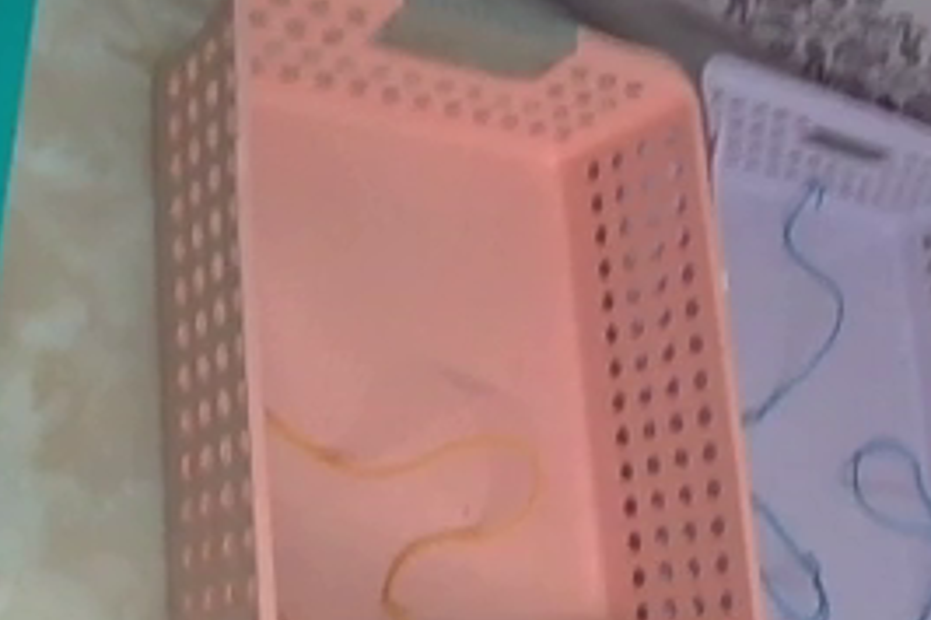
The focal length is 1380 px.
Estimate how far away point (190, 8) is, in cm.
51.7
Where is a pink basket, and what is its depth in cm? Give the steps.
Location: (680, 534)
Opposite edges: (166, 432), (729, 364)
Span in pixels = √((729 - 166)² + (432 - 364)²) = 567 px
True span ≈ 21.6 cm
Distance from the camera = focal length · true span / span in pixels = 1380 · 21.6 / 567 = 52.6 cm
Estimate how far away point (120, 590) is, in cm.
44.7
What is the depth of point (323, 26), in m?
0.48
